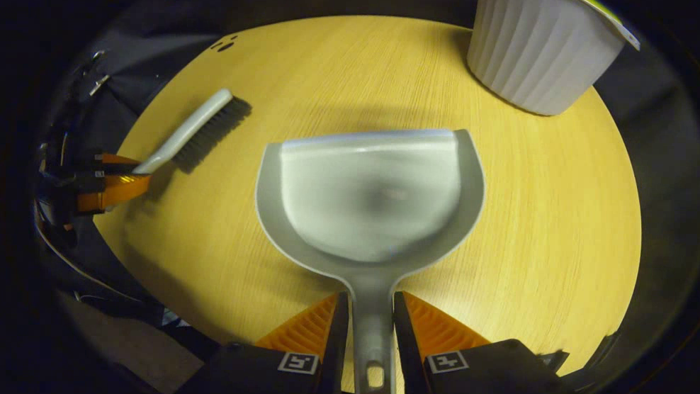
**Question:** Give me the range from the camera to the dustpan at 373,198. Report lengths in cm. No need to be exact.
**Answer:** About 19cm

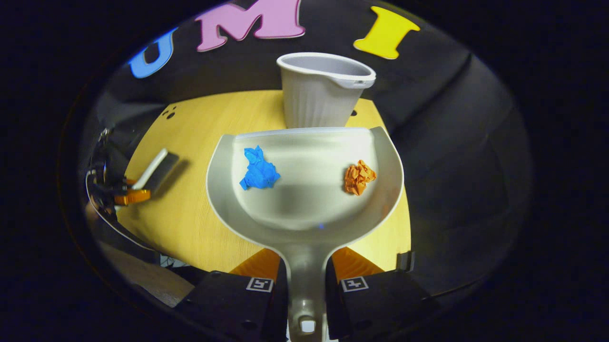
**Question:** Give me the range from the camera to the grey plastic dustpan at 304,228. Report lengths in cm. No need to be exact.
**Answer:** About 15cm

